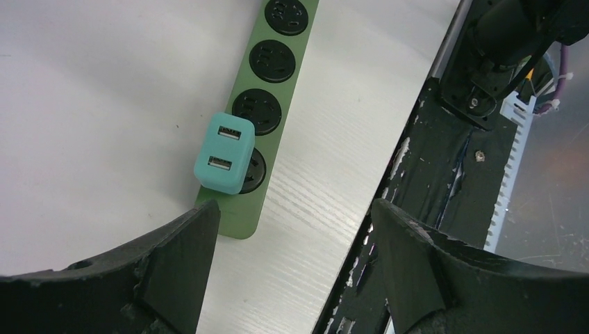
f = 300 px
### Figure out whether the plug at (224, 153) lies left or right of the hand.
Left.

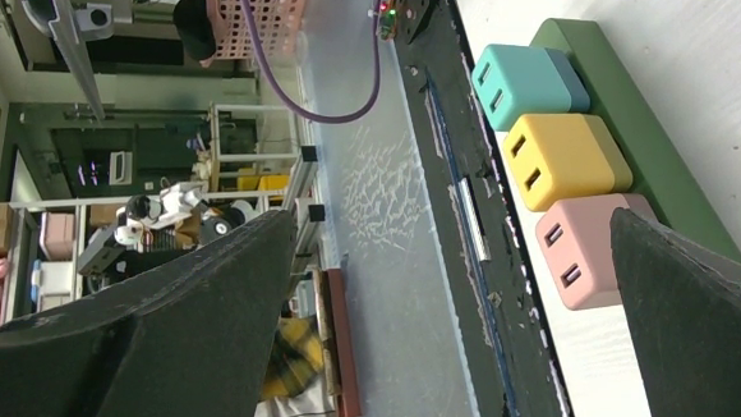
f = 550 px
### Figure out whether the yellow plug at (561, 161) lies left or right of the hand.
Right.

